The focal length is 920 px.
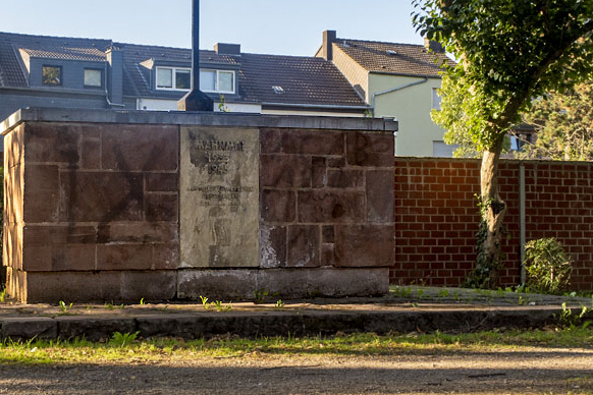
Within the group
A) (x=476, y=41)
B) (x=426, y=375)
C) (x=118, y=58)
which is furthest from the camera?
(x=118, y=58)

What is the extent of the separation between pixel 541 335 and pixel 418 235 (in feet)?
18.4

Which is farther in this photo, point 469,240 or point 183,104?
point 469,240

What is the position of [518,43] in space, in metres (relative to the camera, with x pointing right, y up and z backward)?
(3.06, 2.14, -12.89)

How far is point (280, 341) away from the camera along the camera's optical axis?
22.4 ft

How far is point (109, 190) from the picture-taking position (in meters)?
7.85

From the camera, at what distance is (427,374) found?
5.57 meters

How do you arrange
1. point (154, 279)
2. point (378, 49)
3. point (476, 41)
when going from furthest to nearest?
point (378, 49) > point (476, 41) > point (154, 279)

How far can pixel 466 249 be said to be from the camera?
13.5 meters

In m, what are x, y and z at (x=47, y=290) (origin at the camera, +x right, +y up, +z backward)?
(-2.14, -0.80, -7.77)

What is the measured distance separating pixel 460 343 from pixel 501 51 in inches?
266

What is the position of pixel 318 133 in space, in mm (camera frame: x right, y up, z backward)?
(203, 597, -8611)

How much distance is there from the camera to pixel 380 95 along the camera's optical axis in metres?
44.1

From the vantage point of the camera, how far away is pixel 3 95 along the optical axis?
36.2 m

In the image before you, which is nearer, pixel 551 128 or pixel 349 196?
pixel 349 196

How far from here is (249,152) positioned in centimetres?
833

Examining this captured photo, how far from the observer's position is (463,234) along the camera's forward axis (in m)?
13.5

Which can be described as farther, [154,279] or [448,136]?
[448,136]

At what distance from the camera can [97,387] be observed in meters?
4.81

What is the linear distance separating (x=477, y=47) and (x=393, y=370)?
7.91 m

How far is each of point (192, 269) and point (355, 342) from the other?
1.91 m

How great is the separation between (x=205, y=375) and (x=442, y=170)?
342 inches

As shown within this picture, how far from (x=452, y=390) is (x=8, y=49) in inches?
1477
